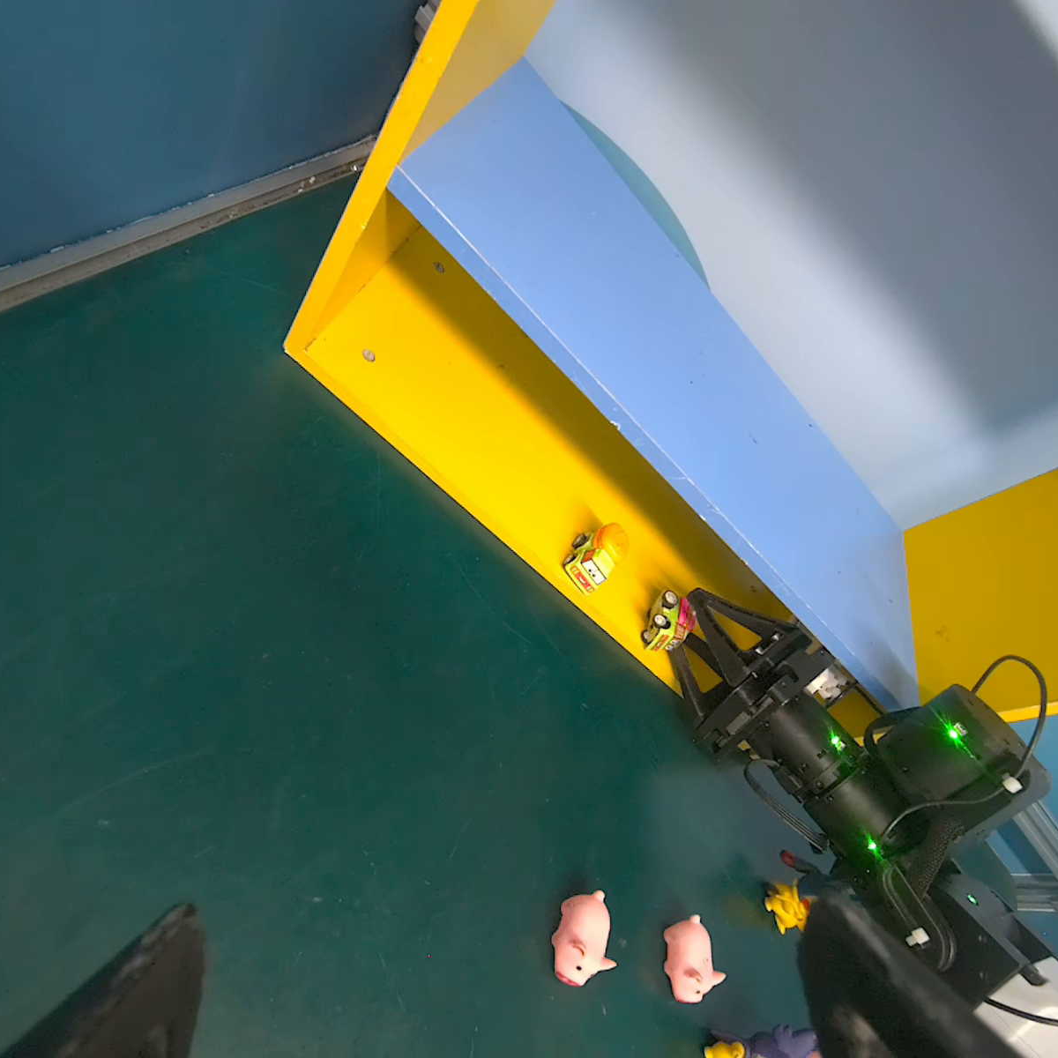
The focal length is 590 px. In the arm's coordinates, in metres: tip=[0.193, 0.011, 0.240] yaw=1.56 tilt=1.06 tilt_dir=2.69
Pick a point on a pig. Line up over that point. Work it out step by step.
Pig: pixel (584, 927)
Spot straight below the gripper: (195, 891)
Offset right in the image ≈ 0.209 m
Offset up in the image ≈ -0.021 m
Image right, in the arm's axes = (cos(yaw), sin(yaw)) = (cos(1.56), sin(1.56)) = (0.011, 1.000)
Image up, in the arm's axes = (-sin(yaw), cos(yaw)) = (-1.000, 0.011)
Move = offset right · image right + offset up · image up = 0.209 · (0.011, 1.000) + (-0.021) · (-1.000, 0.011) = (0.023, 0.209) m
Target = tip + move = (0.193, 0.011) + (0.023, 0.209) = (0.216, 0.220) m
Length of the move = √(0.023² + 0.209²) = 0.210 m
Lined up before the move (within 0.02 m)? 0.210 ≥ 0.02, so no
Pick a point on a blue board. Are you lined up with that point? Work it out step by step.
Blue board: pixel (508, 185)
Spot straight below the gripper: (195, 891)
Offset right in the image ≈ 0.064 m
Offset up in the image ≈ 0.328 m
Image right, in the arm's axes = (cos(yaw), sin(yaw)) = (cos(1.56), sin(1.56)) = (0.011, 1.000)
Image up, in the arm's axes = (-sin(yaw), cos(yaw)) = (-1.000, 0.011)
Move = offset right · image right + offset up · image up = 0.064 · (0.011, 1.000) + 0.328 · (-1.000, 0.011) = (-0.327, 0.068) m
Target = tip + move = (0.193, 0.011) + (-0.327, 0.068) = (-0.134, 0.079) m
Length of the move = √((-0.327)² + 0.068²) = 0.334 m
Lined up (within 0.02 m)? 0.334 ≥ 0.02, so no
